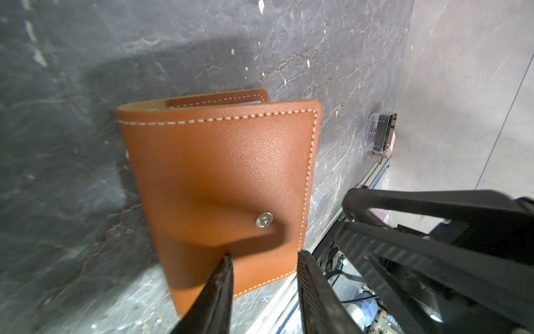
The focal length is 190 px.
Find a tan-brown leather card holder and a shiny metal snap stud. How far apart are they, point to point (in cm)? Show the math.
Tan-brown leather card holder: pixel (221, 151), depth ≈ 7.0 cm
Shiny metal snap stud: pixel (264, 219), depth ≈ 9.1 cm
Gap across the image ≈ 3.4 cm
Depth gap = 9.1 - 7.0 = 2.1 cm
Straight-line distance = sqrt(gap across the image^2 + depth gap^2) = sqrt(3.4^2 + 2.1^2) = 4.0 cm
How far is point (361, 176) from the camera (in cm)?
35.4
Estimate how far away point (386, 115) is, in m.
0.29
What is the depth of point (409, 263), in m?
0.08
